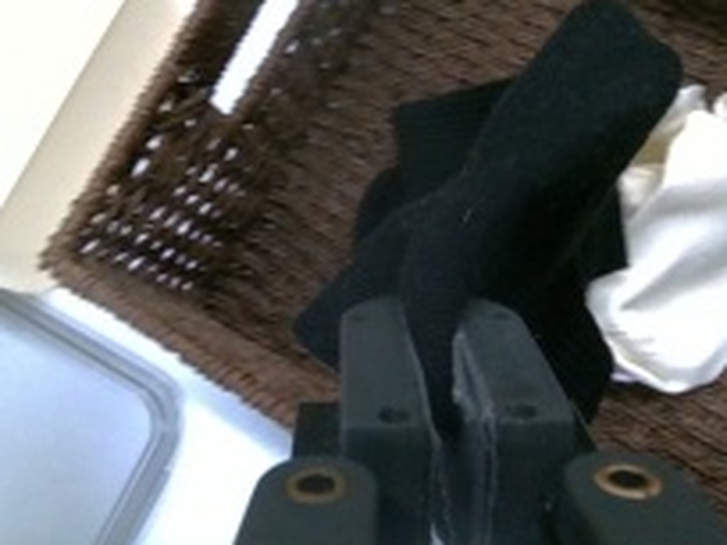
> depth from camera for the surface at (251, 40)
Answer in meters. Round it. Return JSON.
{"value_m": 0.36}
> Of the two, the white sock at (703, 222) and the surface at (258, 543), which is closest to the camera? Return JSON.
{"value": "surface at (258, 543)"}
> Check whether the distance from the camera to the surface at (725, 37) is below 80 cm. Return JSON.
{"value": true}
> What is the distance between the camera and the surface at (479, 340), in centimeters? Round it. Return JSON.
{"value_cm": 10}
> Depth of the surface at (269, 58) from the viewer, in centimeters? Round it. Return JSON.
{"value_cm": 34}
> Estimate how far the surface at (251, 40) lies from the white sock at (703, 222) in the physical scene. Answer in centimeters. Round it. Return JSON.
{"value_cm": 21}
